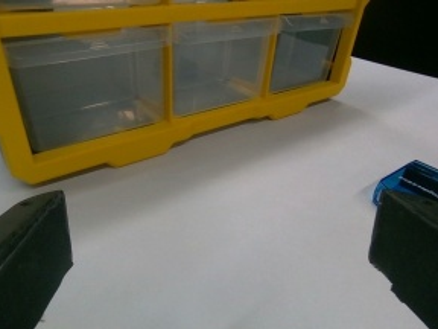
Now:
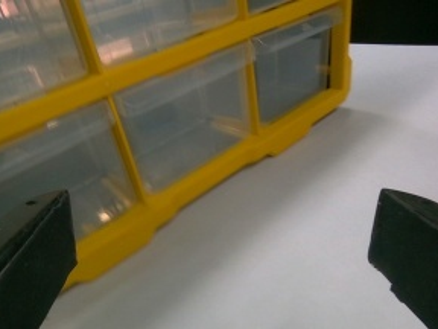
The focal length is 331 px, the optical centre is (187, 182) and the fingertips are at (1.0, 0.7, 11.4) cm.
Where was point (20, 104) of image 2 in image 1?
[110, 7]
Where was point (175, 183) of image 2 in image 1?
[194, 115]
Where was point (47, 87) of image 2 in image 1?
[131, 2]
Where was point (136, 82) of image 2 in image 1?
[191, 20]
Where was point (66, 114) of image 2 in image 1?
[136, 27]
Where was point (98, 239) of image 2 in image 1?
[126, 137]
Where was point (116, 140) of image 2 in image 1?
[163, 59]
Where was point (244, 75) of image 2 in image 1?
[267, 44]
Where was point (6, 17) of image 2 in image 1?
out of view
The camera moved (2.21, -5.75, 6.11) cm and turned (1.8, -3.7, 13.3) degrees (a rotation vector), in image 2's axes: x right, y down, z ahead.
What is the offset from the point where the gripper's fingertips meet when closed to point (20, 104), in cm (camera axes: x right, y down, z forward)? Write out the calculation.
In image 1: (110, 7)
Lens distortion: small
Corrected for the turn = (110, 7) rotated by (-1.8, 3.7, -13.3) degrees = (97, 42)
Disparity in x = 97 − 20 = 77 px
Pixels from centre = 97 − 187 = -90 px
Depth = (focal length × move right − pixels from centre × move ahead) ÷ disparity = (331 × 2.21 − (-90) × 6.11) ÷ 77 = (731.51 − (-549.9)) ÷ 77 = 1281.41 ÷ 77 = 16.6 cm
Right of the camera = (x − centre x) × depth ÷ focal length = (20 − 187) × 16.6 ÷ 331 = -8.4 cm
Down from the camera = (y − centre y) × depth ÷ focal length = (104 − 182) × 16.6 ÷ 331 = -3.9 cm
Offset = (right, down, depth) − fingertips = (-8.4, -3.9, 16.6) − (1.0, 0.7, 11.4) = (-9.4, -4.6, 5.2) cm
Would closing now pinch that exact spot? no
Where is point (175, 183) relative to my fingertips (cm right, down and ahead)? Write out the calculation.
In image 1: (194, 115)
Lens distortion: small
Corrected for the turn = (194, 115) rotated by (-1.8, 3.7, -13.3) degrees = (201, 123)
Disparity in y = 123 − 183 = -60 px
Pixels from centre = 123 − 182 = -59 px
Depth = (focal length × move down − pixels from centre × move ahead) ÷ disparity = (331 × (-5.75) − (-59) × 6.11) ÷ (-60) = (-1903.25 − (-360.49)) ÷ (-60) = -1542.76 ÷ (-60) = 25.7 cm
Right of the camera = (x − centre x) × depth ÷ focal length = (175 − 187) × 25.7 ÷ 331 = -0.9 cm
Down from the camera = (y − centre y) × depth ÷ focal length = (183 − 182) × 25.7 ÷ 331 = 0.1 cm
Offset = (right, down, depth) − fingertips = (-0.9, 0.1, 25.7) − (1.0, 0.7, 11.4) = (-1.9, -0.6, 14.3) cm
Would closing now pinch that exact spot? no
